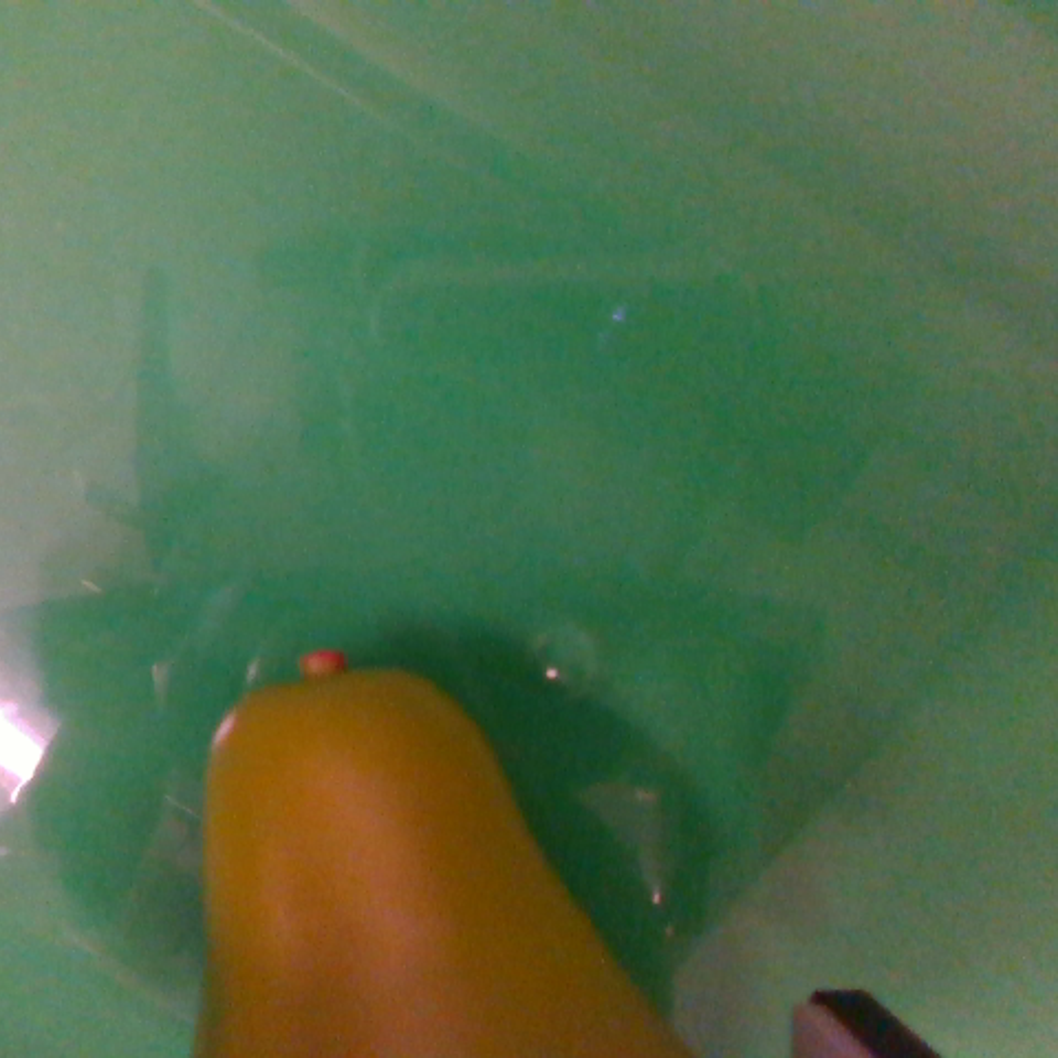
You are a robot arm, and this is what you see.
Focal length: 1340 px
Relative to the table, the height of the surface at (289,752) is 0.8 in.
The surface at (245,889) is 1.0 in above the table.
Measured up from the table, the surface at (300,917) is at 1.2 in.
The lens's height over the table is 6.2 in.
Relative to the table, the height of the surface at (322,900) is 1.2 in.
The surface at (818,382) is 0.0 in above the table.
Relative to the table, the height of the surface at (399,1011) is 1.6 in.
